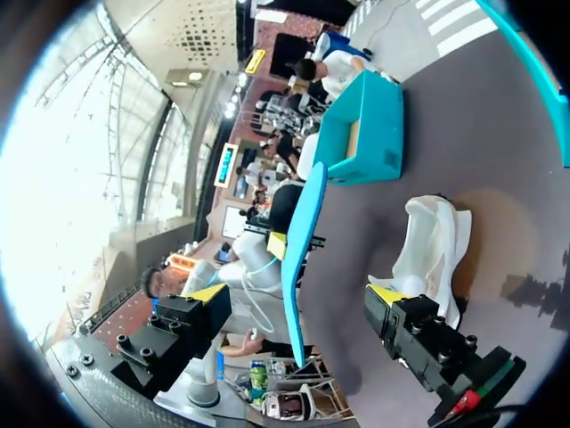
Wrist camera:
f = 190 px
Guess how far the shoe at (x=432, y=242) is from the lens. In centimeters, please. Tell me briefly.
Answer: Depth: 25.6 centimetres.
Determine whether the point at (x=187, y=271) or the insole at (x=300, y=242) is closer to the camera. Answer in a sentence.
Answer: The insole at (x=300, y=242) is closest.
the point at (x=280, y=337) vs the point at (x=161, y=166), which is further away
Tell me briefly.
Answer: The point at (x=161, y=166).
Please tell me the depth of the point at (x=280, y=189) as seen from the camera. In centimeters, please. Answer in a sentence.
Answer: It's about 32.0 centimetres away.
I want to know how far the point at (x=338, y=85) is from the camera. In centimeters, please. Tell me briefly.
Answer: Estimated at 132.1 centimetres.
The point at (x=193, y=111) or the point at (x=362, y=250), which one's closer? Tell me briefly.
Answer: The point at (x=362, y=250), I think.
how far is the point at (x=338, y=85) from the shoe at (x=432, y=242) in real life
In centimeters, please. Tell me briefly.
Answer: Around 162.7 centimetres, point to point.
